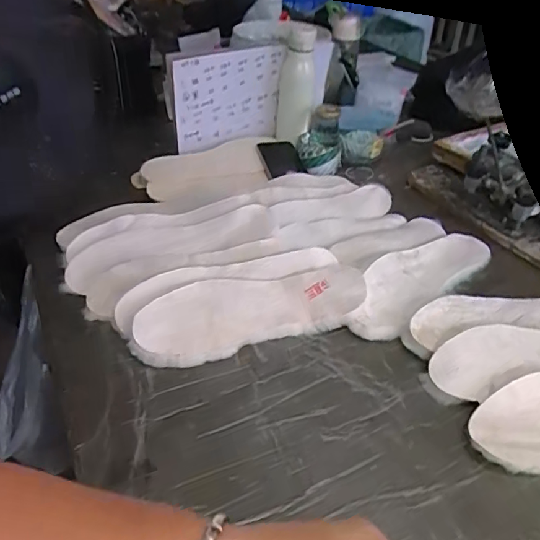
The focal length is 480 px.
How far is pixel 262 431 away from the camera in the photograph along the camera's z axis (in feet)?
1.589

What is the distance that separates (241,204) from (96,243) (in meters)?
0.211

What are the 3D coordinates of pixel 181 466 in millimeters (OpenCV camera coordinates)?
(-82, 183, 451)

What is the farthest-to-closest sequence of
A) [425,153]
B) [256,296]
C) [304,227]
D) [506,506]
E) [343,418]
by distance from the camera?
[425,153], [304,227], [256,296], [343,418], [506,506]

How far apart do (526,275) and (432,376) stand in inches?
10.58

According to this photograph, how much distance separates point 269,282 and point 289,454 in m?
0.228

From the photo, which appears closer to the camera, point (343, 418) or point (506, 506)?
point (506, 506)

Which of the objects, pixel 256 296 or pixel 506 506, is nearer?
pixel 506 506

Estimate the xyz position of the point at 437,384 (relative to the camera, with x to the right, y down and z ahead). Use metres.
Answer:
(0.181, 0.124, 0.525)

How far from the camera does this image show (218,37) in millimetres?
1100

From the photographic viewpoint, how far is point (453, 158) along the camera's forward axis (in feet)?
2.962

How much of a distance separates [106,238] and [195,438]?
12.57 inches

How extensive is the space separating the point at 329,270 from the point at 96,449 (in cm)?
33.9

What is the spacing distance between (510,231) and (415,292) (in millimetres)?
247

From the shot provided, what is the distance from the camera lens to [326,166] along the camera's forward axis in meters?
0.909

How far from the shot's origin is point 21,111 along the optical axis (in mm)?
602

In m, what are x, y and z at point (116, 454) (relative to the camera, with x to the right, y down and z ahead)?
(-0.144, 0.173, 0.454)

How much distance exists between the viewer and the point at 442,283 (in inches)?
26.03

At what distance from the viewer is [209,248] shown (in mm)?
680

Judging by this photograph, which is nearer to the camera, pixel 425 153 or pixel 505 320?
pixel 505 320

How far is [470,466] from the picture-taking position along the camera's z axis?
1.514 ft

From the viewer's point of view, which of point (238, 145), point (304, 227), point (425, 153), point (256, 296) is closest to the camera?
point (256, 296)

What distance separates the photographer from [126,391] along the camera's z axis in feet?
1.642
